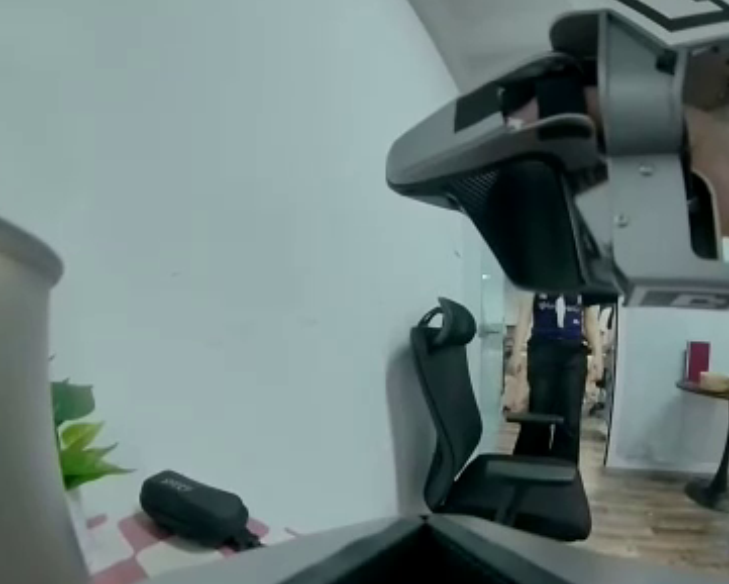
(1) Who's closer to the camera, pixel (449,328) or pixel (679,360)?
Solution: pixel (449,328)
